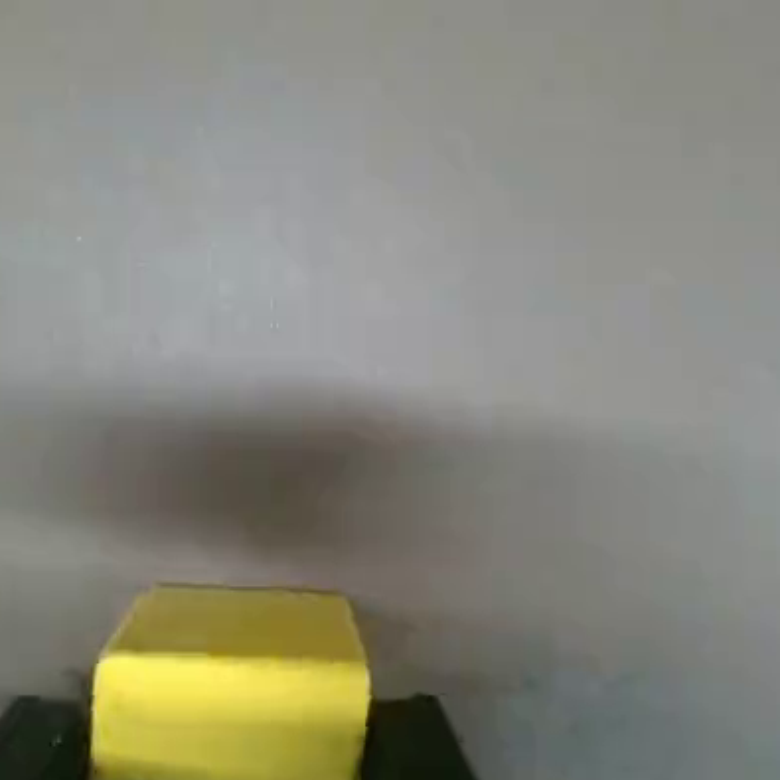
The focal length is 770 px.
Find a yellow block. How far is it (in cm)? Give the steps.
Pixel: (228, 751)
Edges: (92, 743), (362, 758)
Apparent span = sqrt((362 - 92)^2 + (758 - 743)^2) = 270 px
Actual span: about 4.7 cm
Depth = focal length * actual span / apparent span = 770 * 4.7 / 270 = 13.4 cm
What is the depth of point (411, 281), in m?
0.174
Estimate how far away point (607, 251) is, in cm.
17.3
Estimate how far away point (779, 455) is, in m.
0.179
